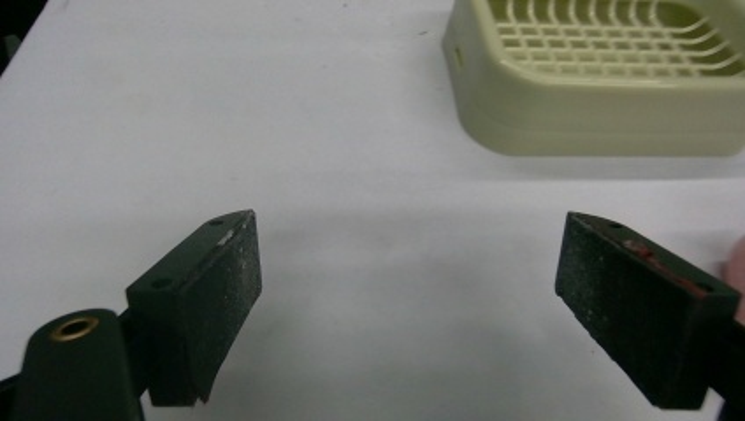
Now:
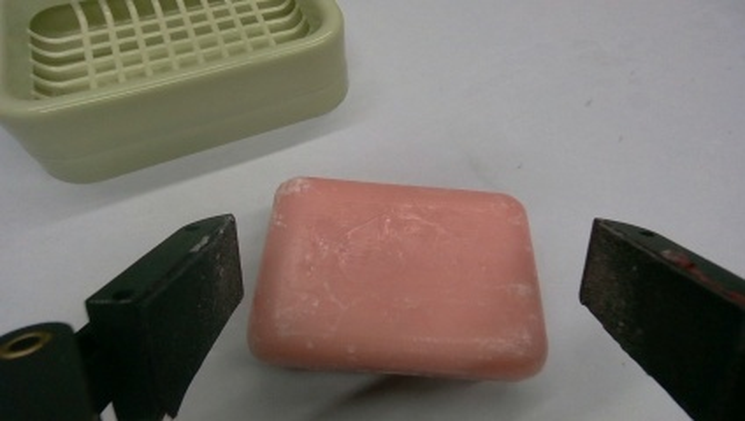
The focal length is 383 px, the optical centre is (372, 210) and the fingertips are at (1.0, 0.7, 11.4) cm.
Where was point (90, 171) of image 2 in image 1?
[523, 144]
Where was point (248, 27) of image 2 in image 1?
[667, 53]
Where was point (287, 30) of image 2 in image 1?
[707, 65]
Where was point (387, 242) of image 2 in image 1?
out of view
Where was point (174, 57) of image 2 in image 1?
[602, 63]
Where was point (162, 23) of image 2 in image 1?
[581, 31]
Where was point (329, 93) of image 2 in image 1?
[736, 138]
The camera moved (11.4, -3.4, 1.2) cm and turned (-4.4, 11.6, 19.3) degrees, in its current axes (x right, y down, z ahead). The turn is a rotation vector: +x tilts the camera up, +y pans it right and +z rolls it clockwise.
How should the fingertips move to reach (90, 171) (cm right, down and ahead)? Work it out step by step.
In image 1: (523, 144)
Lens distortion: small
With the camera's turn undone = (523, 144) rotated by (4.4, -11.6, -19.3) degrees = (409, 85)
Shift in x = 409 - 90 = 319 px
Pixels from centre = 409 - 372 = 37 px
Depth = (focal length × move right - pixels from centre × move ahead) / shift = (383 × 11.4 - 37 × 1.2) / 319 = (4366.2 - 44.4) / 319 = 4321.8 / 319 = 13.5 cm
Right of the camera = (x - centre x) × depth / focal length = (90 - 372) × 13.5 / 383 = -9.9 cm
Down from the camera = (y - centre y) × depth / focal length = (171 - 210) × 13.5 / 383 = -1.4 cm
Offset = (right, down, depth) - fingertips = (-9.9, -1.4, 13.5) - (1.0, 0.7, 11.4) = (-10.9, -2.1, 2.1) cm
Between the fingers? no
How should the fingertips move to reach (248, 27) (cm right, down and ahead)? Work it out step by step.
In image 1: (667, 53)
Lens distortion: small
With the camera's turn undone = (667, 53) rotated by (4.4, -11.6, -19.3) degrees = (504, -34)
Shift in x = 504 - 248 = 256 px
Pixels from centre = 504 - 372 = 132 px
Depth = (focal length × move right - pixels from centre × move ahead) / shift = (383 × 11.4 - 132 × 1.2) / 256 = (4366.2 - 158.4) / 256 = 4207.8 / 256 = 16.4 cm
Right of the camera ≈ -5.4 cm
Down from the camera ≈ -8.0 cm
Offset = (right, down, depth) - fingertips = (-5.4, -8.0, 16.4) - (1.0, 0.7, 11.4) = (-6.4, -8.7, 5.0) cm
Between the fingers? no
